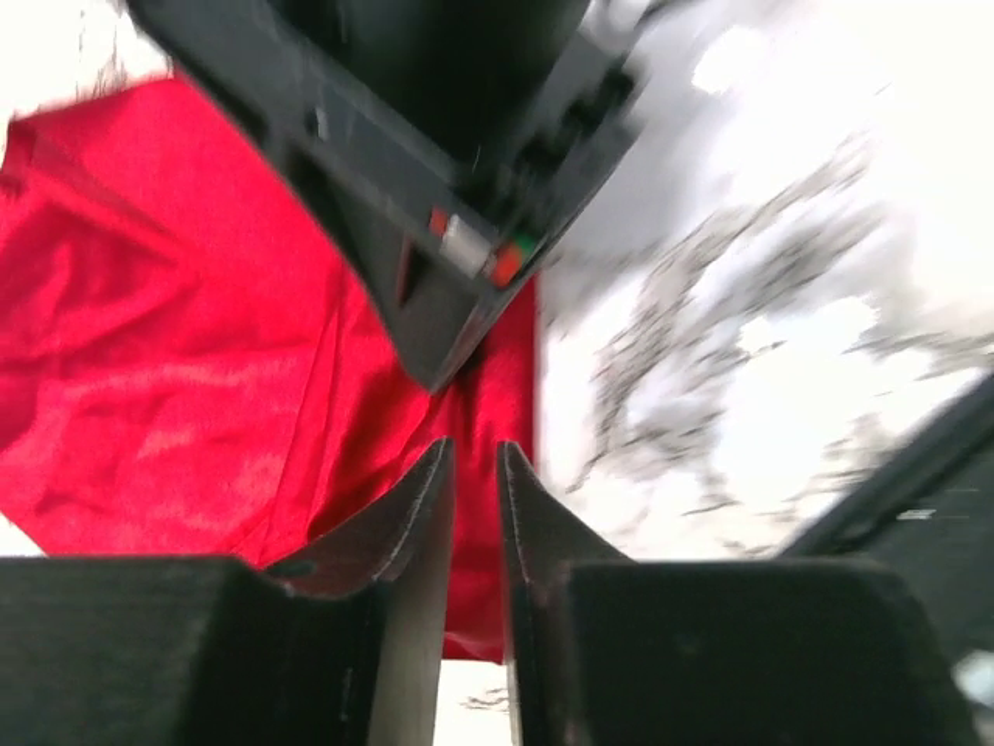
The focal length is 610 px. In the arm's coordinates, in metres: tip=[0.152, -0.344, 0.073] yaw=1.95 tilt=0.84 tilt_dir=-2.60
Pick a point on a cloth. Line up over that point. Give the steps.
Cloth: at (208, 395)
Going straight down, the gripper lands at: (515, 426)
Error right in the picture ~ -0.118 m
Error up in the picture ~ 0.011 m
Picture right, in the arm's axes = (cos(yaw), sin(yaw)) = (cos(1.95), sin(1.95)) = (-0.370, 0.929)
Picture up, in the arm's axes = (-sin(yaw), cos(yaw)) = (-0.929, -0.370)
Move = error right * picture right + error up * picture up = -0.118 * (-0.370, 0.929) + 0.011 * (-0.929, -0.370) = (0.033, -0.114) m
Goal = tip + move = (0.152, -0.344) + (0.033, -0.114) = (0.185, -0.458) m
Distance to move = sqrt(0.033**2 + (-0.114)**2) = 0.119 m
Lined up before moving (within 0.02 m)? 0.119 >= 0.02, so no
